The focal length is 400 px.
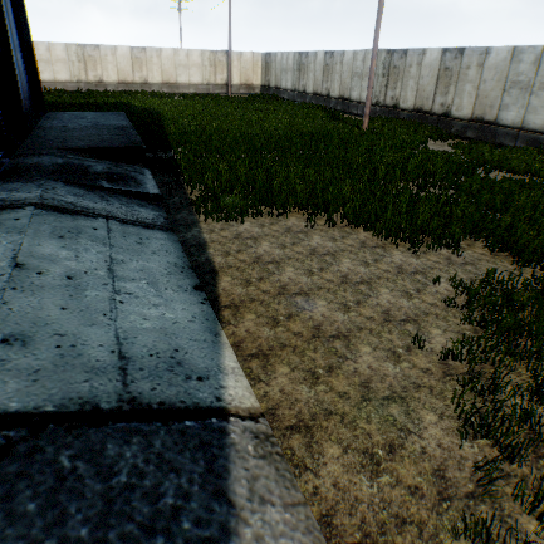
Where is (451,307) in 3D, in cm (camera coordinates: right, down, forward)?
(237, 44, 542)

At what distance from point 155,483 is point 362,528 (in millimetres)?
1432

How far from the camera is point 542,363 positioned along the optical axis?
14.7 feet

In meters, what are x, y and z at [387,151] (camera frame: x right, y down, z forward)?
(3.64, -3.86, 12.58)

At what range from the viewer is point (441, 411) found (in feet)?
12.5

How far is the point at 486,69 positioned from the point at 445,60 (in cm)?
241

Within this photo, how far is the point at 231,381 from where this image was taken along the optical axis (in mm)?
3946

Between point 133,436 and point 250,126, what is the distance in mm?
16235

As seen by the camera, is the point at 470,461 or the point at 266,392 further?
the point at 266,392

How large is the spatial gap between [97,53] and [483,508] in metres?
38.2

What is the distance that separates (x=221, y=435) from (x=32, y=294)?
245 centimetres

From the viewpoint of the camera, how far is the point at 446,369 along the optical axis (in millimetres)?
4327

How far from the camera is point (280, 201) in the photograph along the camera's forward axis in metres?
8.40

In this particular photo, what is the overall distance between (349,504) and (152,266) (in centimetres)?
386

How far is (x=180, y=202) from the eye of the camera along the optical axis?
845 centimetres

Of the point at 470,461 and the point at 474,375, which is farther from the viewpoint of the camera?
the point at 474,375

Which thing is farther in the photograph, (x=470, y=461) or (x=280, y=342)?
(x=280, y=342)

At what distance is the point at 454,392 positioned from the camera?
3842mm

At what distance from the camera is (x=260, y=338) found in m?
4.64

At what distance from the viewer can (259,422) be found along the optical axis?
3569mm

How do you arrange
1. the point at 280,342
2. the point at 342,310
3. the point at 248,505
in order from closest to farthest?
the point at 248,505
the point at 280,342
the point at 342,310

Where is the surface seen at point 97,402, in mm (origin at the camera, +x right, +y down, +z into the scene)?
(-1352, 994, 3146)

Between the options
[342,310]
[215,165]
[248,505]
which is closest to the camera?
[248,505]
